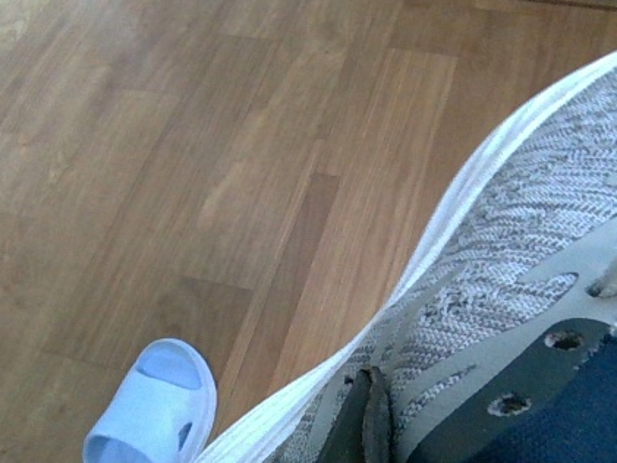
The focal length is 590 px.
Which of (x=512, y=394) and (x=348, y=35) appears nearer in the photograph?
(x=512, y=394)

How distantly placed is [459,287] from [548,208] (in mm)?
29

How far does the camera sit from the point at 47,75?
0.93 metres

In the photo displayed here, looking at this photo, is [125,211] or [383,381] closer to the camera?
[383,381]

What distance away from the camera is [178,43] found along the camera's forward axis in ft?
3.01

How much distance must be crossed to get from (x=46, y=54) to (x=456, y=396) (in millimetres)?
1024

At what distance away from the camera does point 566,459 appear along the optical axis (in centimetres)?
6.2

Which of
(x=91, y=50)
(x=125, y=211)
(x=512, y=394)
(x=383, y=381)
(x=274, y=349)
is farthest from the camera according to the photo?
(x=91, y=50)

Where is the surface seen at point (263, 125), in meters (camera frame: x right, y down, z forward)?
(-0.060, -0.143, 0.802)

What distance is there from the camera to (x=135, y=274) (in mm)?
705

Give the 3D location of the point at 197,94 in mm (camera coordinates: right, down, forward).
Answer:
(-158, -195, 852)

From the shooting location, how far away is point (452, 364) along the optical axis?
0.09 m

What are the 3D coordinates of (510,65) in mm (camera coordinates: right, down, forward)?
(277, -227, 795)

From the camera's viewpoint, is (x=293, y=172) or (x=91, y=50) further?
(x=91, y=50)

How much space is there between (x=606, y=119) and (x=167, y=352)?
55.6 centimetres

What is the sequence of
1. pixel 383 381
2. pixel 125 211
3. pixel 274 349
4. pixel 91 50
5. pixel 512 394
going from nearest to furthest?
pixel 512 394 → pixel 383 381 → pixel 274 349 → pixel 125 211 → pixel 91 50

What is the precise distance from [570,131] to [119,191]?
70.5 cm

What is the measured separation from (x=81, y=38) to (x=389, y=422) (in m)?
1.01

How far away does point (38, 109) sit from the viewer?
0.89 metres

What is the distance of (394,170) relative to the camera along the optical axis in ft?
2.40

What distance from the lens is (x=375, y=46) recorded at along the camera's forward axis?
2.786 feet

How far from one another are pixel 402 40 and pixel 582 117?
0.74 metres

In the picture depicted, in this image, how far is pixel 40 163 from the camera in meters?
0.83
